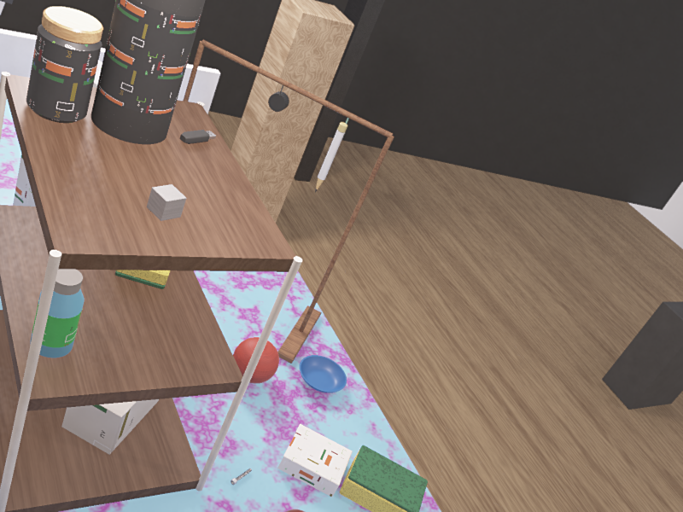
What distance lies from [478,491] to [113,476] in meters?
1.71

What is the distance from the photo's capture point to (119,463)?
2.994ft

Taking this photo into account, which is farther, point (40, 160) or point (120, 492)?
point (120, 492)

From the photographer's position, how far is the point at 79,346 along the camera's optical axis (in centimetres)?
79.5

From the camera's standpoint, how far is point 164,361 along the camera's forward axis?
0.82 metres

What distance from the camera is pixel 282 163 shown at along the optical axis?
2813 mm

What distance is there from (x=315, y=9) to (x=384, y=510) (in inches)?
76.28

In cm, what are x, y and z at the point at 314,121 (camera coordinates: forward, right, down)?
(275.2, -10.2, -51.0)

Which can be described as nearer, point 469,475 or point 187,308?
point 187,308

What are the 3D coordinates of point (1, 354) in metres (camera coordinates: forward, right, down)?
(0.980, -0.459, 0.133)

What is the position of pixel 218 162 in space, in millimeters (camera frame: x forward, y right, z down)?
(859, -146, -111)

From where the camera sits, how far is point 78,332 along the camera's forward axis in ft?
2.66

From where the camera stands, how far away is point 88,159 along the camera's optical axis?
75.8 centimetres

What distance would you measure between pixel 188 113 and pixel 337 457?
20.59 inches

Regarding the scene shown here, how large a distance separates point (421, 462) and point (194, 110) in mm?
1719

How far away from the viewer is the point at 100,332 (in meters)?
0.82

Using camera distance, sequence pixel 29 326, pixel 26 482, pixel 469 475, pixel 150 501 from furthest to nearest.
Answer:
pixel 469 475 > pixel 150 501 > pixel 26 482 > pixel 29 326

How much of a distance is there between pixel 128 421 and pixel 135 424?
0.04 metres

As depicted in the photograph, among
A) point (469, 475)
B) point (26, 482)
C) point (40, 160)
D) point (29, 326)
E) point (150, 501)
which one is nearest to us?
point (40, 160)

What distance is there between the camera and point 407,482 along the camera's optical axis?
3.414 ft

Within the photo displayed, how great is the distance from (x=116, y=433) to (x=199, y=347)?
157 mm

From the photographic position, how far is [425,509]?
1.07 m
